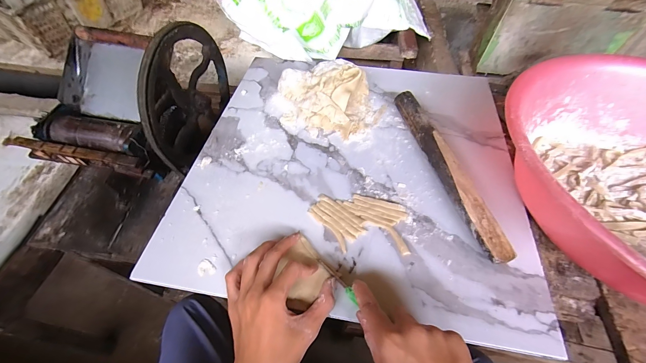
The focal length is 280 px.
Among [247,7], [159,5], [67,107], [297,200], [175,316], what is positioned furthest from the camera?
[159,5]

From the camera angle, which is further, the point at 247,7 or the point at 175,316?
the point at 247,7

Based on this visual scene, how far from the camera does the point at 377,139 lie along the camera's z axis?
469 mm

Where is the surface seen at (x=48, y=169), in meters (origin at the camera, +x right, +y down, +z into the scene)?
(-0.724, -0.033, 0.733)

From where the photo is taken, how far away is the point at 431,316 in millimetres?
309

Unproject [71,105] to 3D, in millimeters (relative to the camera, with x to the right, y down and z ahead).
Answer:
(-457, -138, 507)

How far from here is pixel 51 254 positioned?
0.715 meters

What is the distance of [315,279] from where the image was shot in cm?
32.9

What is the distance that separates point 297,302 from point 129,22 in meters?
1.352

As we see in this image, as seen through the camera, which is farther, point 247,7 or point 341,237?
point 247,7

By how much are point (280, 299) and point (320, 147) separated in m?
0.256

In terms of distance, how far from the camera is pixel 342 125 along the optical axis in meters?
0.477

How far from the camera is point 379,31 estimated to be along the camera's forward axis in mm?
1005

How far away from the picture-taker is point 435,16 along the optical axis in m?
1.240

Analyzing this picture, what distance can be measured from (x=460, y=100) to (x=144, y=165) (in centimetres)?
57.8

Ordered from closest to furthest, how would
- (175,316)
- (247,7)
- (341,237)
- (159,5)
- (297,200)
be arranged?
(341,237) < (297,200) < (175,316) < (247,7) < (159,5)

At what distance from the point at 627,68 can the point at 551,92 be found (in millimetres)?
122

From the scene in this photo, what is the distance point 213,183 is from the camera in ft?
1.371

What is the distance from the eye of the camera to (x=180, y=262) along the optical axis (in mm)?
349

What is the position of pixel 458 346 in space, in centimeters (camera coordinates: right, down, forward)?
(11.7, 14.2, 24.0)

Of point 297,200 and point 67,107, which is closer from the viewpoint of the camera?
point 297,200

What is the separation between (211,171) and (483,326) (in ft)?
1.348

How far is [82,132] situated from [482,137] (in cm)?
67.1
